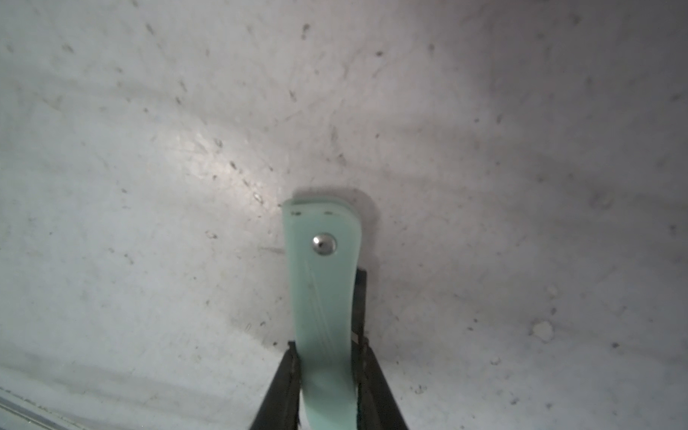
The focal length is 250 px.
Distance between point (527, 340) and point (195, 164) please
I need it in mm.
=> ~118 mm
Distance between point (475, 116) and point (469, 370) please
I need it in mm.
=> ~82 mm
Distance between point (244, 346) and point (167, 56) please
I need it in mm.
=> ~90 mm
